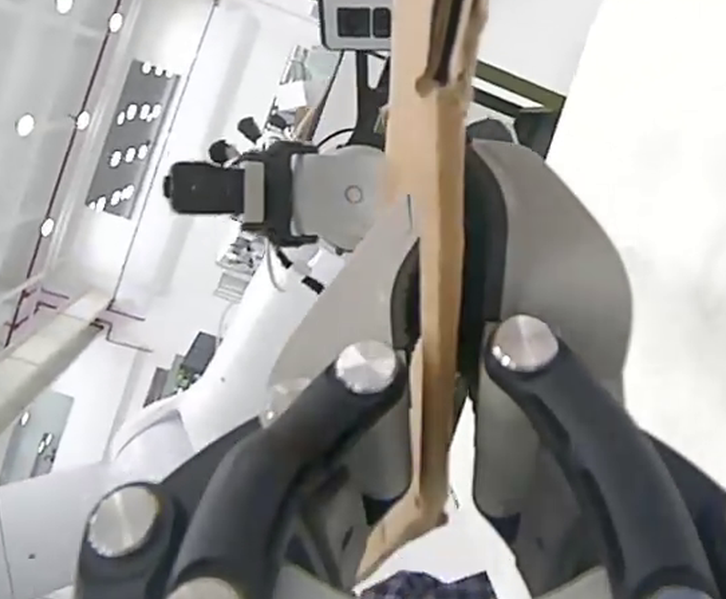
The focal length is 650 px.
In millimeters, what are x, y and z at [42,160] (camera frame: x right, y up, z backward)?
(-3074, 1353, -6391)

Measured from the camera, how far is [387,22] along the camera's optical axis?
30.3cm

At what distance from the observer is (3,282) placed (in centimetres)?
654.3

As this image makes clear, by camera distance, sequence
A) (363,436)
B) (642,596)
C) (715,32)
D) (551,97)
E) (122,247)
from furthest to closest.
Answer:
(122,247), (551,97), (715,32), (363,436), (642,596)

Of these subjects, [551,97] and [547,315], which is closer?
[547,315]

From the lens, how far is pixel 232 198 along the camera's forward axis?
0.911 feet

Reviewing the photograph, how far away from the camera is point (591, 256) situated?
0.10 metres

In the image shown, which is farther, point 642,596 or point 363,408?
point 363,408

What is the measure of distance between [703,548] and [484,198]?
0.202 ft

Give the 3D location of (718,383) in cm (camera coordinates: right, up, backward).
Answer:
(21.1, -5.3, -37.0)

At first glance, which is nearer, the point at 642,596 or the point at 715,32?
the point at 642,596

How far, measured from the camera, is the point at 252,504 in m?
0.07

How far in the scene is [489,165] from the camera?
0.11m

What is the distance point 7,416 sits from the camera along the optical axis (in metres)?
6.03

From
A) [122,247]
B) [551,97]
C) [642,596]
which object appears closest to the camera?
[642,596]

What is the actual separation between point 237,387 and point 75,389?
274.63 inches

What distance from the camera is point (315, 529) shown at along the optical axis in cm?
8.0

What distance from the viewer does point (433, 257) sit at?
9.6cm

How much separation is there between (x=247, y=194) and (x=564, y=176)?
1.536 feet

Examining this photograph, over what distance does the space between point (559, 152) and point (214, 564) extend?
0.69 metres

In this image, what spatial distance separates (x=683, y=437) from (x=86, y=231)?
721.3cm

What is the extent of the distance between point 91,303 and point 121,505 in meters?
7.43

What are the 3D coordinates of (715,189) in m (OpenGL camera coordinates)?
(0.239, 0.073, -0.404)
